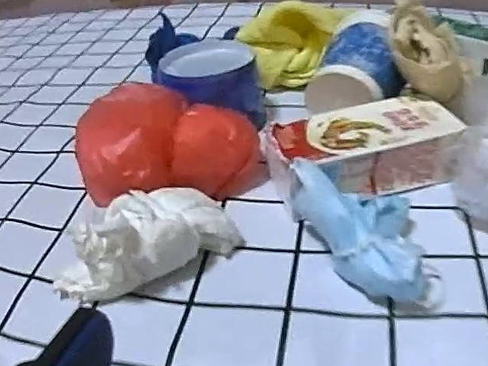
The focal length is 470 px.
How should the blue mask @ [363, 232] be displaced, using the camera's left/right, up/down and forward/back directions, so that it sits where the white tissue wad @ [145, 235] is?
Left by 3.8 inches, down by 0.1 inches, back by 0.1 inches
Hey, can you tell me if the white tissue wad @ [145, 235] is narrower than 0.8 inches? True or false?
False
